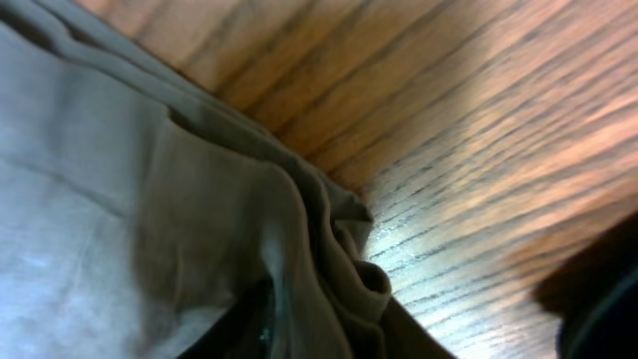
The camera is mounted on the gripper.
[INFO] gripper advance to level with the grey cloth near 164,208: 0.3 in
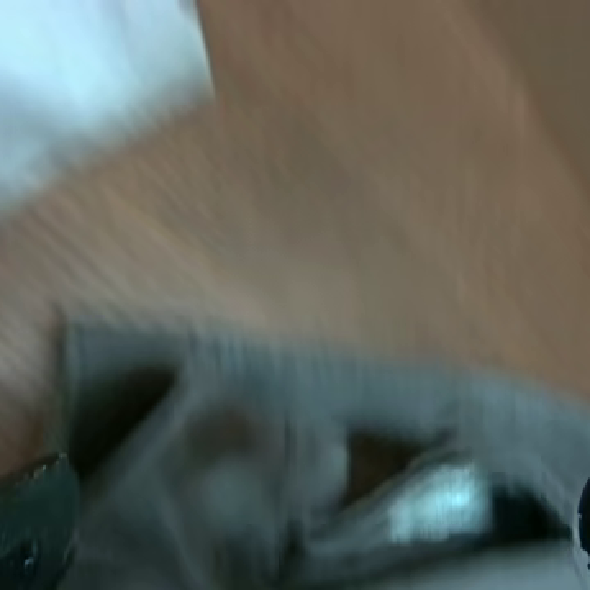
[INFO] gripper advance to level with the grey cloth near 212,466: 3.0 in
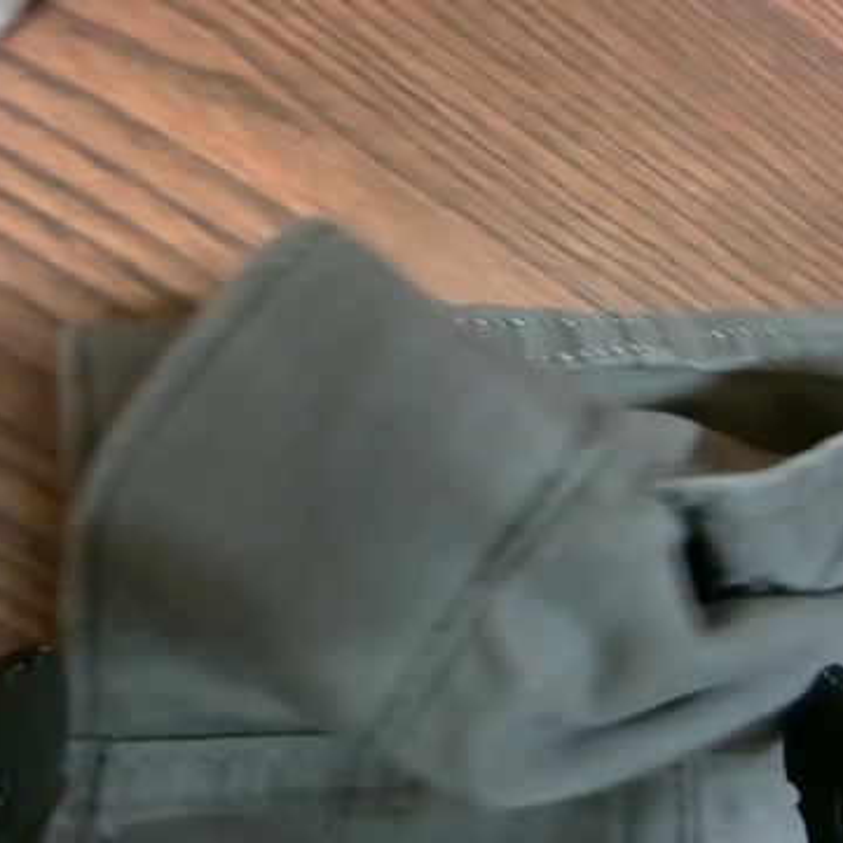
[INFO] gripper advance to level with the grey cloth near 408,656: 0.4 in
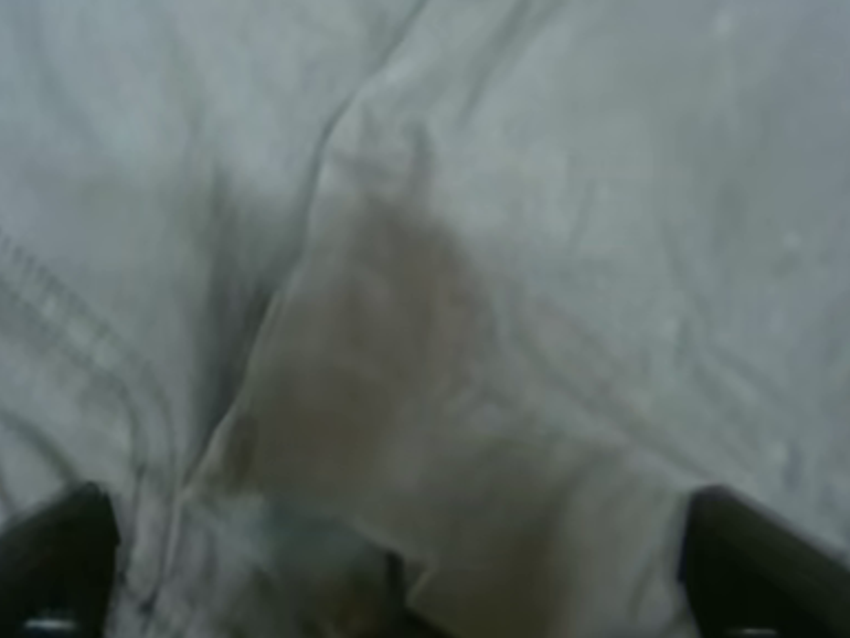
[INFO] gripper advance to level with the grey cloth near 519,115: 3.8 in
